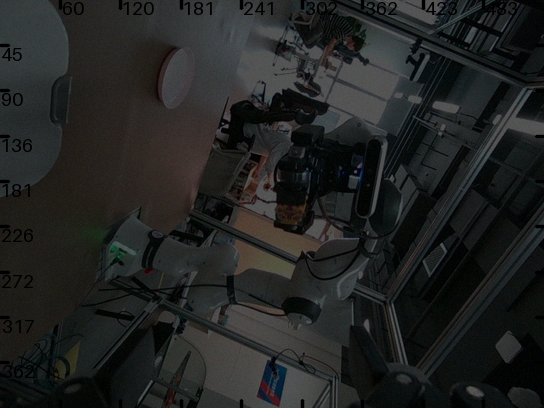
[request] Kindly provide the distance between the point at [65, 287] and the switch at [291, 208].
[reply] 78.0 centimetres.
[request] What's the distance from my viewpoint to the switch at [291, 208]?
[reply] 45.9 centimetres.
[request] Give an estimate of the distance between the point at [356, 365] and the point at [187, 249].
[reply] 98.3 centimetres.
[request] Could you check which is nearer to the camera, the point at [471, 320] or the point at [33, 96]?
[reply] The point at [33, 96].
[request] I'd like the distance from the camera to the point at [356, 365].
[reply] 13.5 centimetres.
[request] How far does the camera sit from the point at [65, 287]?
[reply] 90.5 centimetres.
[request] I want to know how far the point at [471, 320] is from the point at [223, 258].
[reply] 86.0 centimetres.
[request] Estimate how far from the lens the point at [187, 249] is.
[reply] 106.3 centimetres.
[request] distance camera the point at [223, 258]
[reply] 106.0 centimetres.
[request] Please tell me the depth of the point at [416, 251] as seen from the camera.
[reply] 165.3 centimetres.
